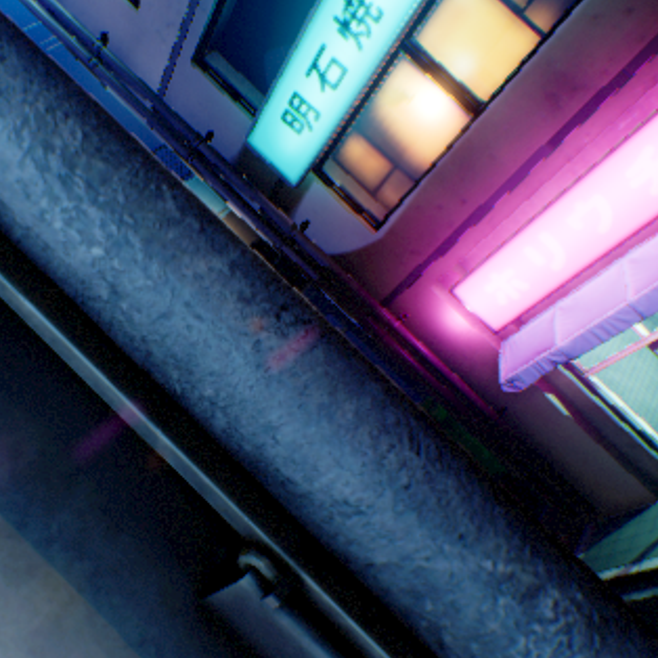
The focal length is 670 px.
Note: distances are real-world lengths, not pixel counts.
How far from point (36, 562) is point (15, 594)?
68 millimetres

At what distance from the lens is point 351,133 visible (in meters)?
12.4

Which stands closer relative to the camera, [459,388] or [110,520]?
[110,520]

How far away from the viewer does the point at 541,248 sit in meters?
11.3

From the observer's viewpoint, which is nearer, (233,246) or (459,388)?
(233,246)

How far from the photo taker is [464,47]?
35.5 ft

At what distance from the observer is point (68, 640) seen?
3.49 ft

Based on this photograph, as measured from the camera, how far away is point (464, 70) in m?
11.0

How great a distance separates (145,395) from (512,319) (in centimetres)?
1167

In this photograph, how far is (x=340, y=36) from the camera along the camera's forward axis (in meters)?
10.8

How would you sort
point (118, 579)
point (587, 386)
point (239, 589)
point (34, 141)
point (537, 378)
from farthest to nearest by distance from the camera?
point (587, 386) → point (537, 378) → point (118, 579) → point (239, 589) → point (34, 141)

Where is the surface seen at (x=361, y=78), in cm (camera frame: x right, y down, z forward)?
(39, -384, 1101)

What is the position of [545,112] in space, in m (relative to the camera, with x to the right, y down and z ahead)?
(2.84, -2.91, 10.13)

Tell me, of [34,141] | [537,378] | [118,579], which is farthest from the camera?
[537,378]

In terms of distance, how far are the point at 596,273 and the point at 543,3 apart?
4.05 metres

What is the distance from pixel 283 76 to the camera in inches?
458

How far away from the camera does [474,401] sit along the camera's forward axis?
13.0m

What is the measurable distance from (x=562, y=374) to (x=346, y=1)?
707 cm

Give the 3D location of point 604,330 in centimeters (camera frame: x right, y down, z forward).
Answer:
(392, 8, 1075)

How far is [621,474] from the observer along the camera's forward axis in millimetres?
12682

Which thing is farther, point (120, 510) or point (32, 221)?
point (120, 510)

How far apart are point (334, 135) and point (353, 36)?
1.59m

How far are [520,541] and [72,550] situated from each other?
2.43 ft
